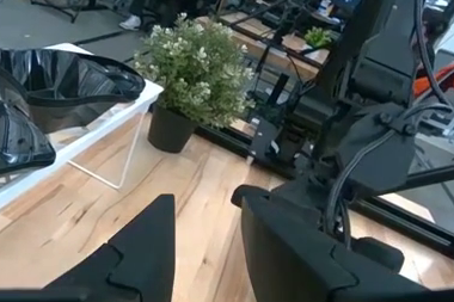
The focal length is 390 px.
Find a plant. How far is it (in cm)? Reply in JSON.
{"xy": [196, 71], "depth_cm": 58.1}
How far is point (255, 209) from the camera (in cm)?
9.6
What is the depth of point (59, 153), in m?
0.288
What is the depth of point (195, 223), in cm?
53.8
